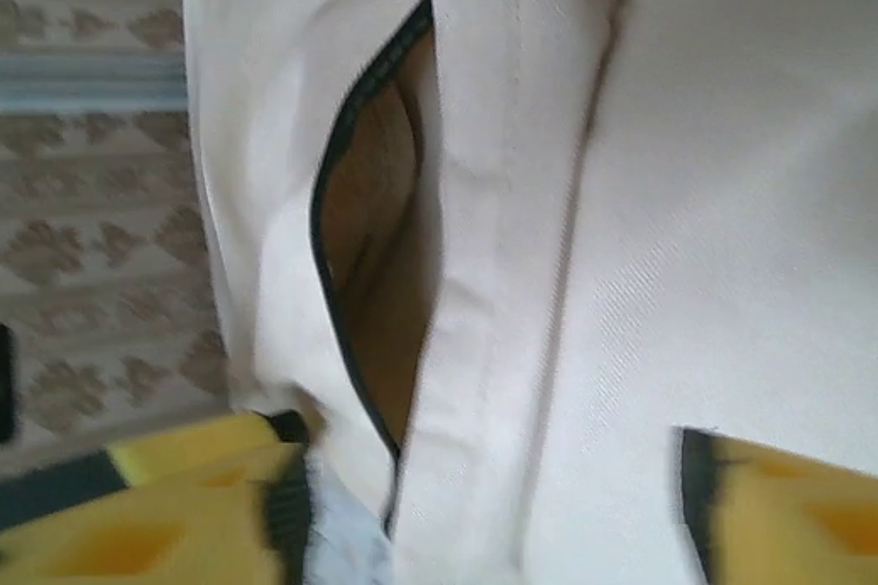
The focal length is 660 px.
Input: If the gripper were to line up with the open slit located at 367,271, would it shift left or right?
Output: That's left.
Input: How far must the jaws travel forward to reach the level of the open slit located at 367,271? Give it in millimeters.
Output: Still 132 mm.
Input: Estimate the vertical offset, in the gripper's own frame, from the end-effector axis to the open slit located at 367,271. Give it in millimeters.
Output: It's 42 mm down.
